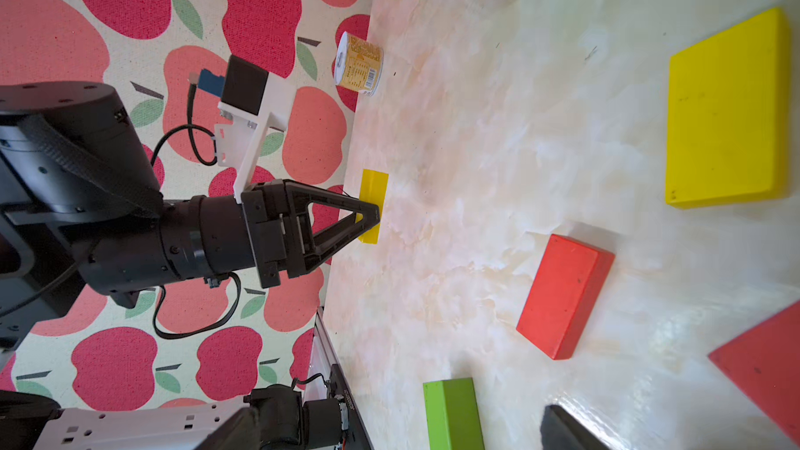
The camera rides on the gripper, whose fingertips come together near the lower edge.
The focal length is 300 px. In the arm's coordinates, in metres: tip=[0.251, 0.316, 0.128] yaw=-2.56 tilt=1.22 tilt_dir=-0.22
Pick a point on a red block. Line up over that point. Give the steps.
Red block: at (575, 267)
Where the gripper would land: (611, 398)
Error right in the image ≈ 0.002 m
Error up in the image ≈ 0.061 m
Image right, in the arm's axes = (cos(yaw), sin(yaw)) = (cos(-2.56), sin(-2.56)) = (-0.836, -0.549)
Image up, in the arm's axes = (-sin(yaw), cos(yaw)) = (0.549, -0.836)
Move = error right × image right + error up × image up = 0.002 × (-0.836, -0.549) + 0.061 × (0.549, -0.836) = (0.032, -0.052) m
New position = tip + move = (0.251, 0.316) + (0.032, -0.052) = (0.283, 0.264) m
Distance to move = √(0.032² + (-0.052)²) = 0.061 m
Lined up before the move (within 0.02 m)? 0.061 ≥ 0.02, so no
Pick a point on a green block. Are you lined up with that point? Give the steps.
Green block: at (457, 449)
Where the gripper would land: (611, 398)
Error right in the image ≈ -0.097 m
Error up in the image ≈ -0.043 m
Image right, in the arm's axes = (cos(yaw), sin(yaw)) = (cos(-2.56), sin(-2.56)) = (-0.836, -0.549)
Image up, in the arm's axes = (-sin(yaw), cos(yaw)) = (0.549, -0.836)
Move = error right × image right + error up × image up = -0.097 × (-0.836, -0.549) + (-0.043) × (0.549, -0.836) = (0.057, 0.089) m
New position = tip + move = (0.251, 0.316) + (0.057, 0.089) = (0.308, 0.405) m
Distance to move = √(0.057² + 0.089²) = 0.106 m
Lined up (within 0.02 m)? 0.106 ≥ 0.02, so no
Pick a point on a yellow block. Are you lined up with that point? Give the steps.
Yellow block: at (727, 98)
Where the gripper would land: (611, 398)
Error right in the image ≈ 0.069 m
Error up in the image ≈ 0.108 m
Image right, in the arm's axes = (cos(yaw), sin(yaw)) = (cos(-2.56), sin(-2.56)) = (-0.836, -0.549)
Image up, in the arm's axes = (-sin(yaw), cos(yaw)) = (0.549, -0.836)
Move = error right × image right + error up × image up = 0.069 × (-0.836, -0.549) + 0.108 × (0.549, -0.836) = (0.002, -0.128) m
New position = tip + move = (0.251, 0.316) + (0.002, -0.128) = (0.253, 0.188) m
Distance to move = √(0.002² + (-0.128)²) = 0.128 m
Lined up (within 0.02 m)? 0.128 ≥ 0.02, so no
